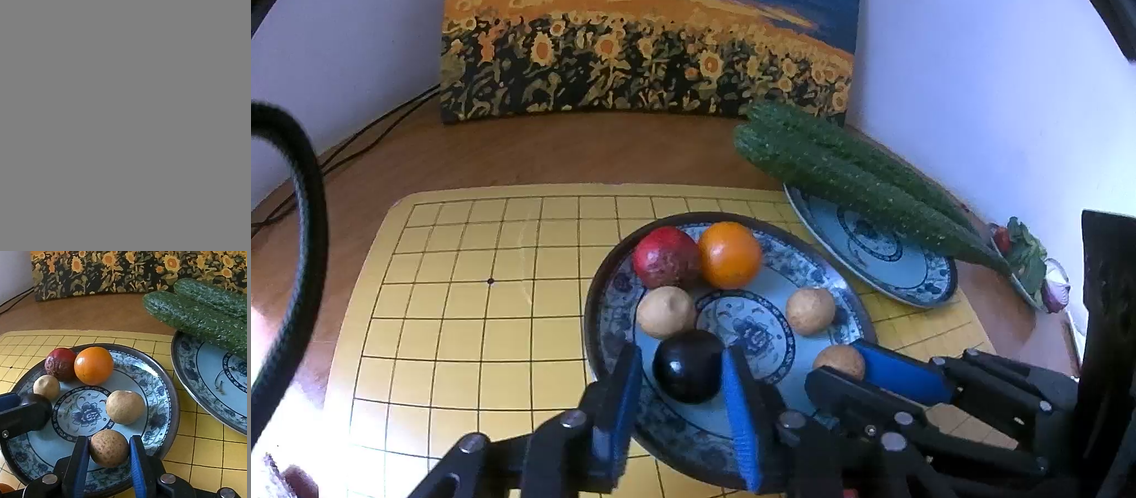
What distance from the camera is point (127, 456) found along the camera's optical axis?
10.8 centimetres

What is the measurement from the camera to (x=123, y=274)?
0.30m

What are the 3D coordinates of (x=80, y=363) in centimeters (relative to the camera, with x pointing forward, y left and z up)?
(15.1, 3.3, 0.8)

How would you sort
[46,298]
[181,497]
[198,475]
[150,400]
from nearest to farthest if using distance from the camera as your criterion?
[181,497], [198,475], [150,400], [46,298]

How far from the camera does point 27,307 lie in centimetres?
34.3

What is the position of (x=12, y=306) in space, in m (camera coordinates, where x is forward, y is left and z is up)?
(0.366, 0.237, 0.155)

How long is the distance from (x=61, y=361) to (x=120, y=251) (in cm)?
23.6

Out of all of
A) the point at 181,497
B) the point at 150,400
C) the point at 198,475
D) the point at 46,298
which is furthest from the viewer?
the point at 46,298

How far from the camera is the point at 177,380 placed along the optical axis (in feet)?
0.54

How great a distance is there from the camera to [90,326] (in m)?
0.25

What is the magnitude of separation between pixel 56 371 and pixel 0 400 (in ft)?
0.17

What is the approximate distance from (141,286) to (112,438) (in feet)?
0.90

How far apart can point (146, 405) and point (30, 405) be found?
8.3cm

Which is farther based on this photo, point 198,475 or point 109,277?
point 109,277

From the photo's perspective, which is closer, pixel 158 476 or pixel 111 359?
pixel 158 476

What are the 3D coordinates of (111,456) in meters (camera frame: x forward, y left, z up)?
(0.102, 0.006, -0.045)

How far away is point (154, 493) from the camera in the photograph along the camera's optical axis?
0.222 ft

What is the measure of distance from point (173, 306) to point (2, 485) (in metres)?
0.19

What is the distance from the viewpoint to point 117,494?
95 millimetres

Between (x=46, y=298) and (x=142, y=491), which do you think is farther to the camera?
(x=46, y=298)

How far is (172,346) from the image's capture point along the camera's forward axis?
0.555 ft

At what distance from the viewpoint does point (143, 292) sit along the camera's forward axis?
312 mm
